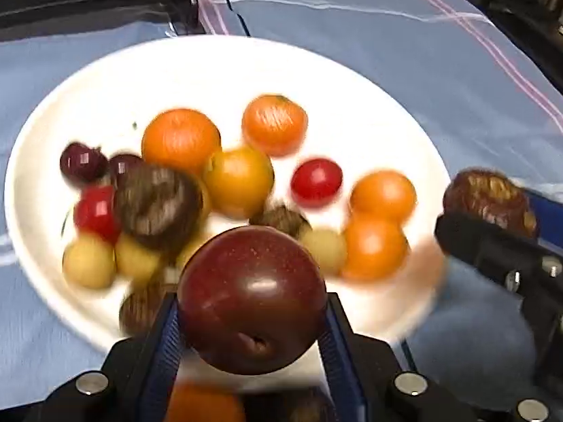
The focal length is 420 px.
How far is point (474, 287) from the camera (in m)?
0.225
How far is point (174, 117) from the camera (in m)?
0.223
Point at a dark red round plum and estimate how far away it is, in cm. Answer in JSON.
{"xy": [251, 310], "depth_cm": 9.8}
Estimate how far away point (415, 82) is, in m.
0.371
